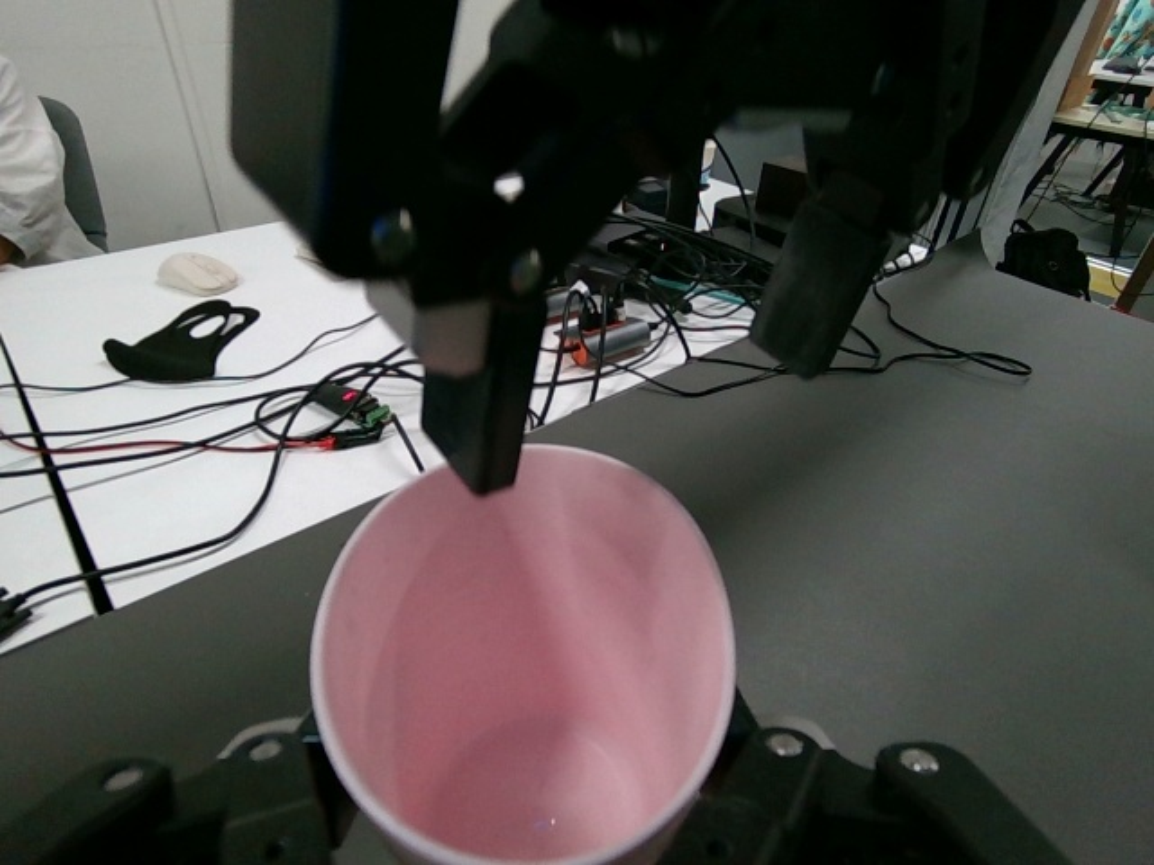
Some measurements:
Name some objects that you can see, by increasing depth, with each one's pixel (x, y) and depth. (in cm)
black face mask: [172, 354], 74.7 cm
white computer mouse: [195, 273], 87.8 cm
gray office chair: [82, 193], 124.7 cm

